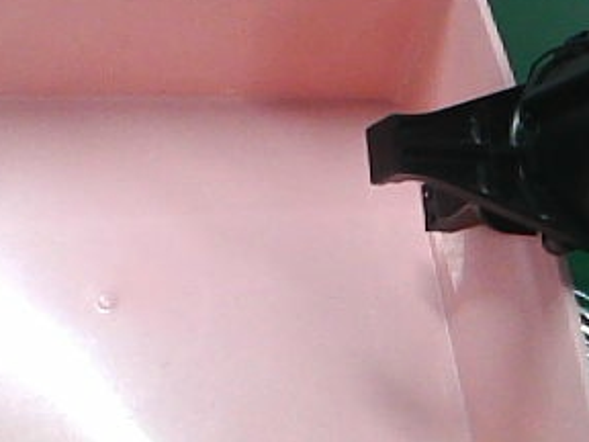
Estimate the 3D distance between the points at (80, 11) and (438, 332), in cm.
21.4
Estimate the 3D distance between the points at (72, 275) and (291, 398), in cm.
10.9
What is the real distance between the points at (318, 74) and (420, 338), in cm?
13.7
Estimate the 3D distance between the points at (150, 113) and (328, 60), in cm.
9.2
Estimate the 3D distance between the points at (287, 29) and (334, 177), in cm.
7.5
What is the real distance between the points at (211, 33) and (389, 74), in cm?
9.5
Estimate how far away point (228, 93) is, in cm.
50.9
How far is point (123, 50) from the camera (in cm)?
48.4
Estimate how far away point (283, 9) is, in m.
0.46
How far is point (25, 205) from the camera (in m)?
0.47
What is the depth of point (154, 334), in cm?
43.4
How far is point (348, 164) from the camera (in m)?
0.49
